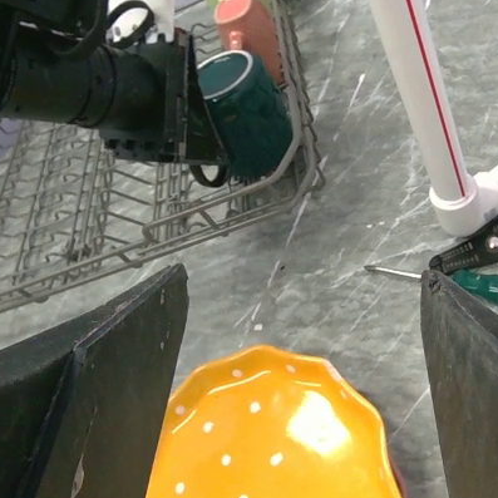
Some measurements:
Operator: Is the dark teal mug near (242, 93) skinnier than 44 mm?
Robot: No.
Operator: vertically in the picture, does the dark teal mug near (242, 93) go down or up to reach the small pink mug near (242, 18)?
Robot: Up.
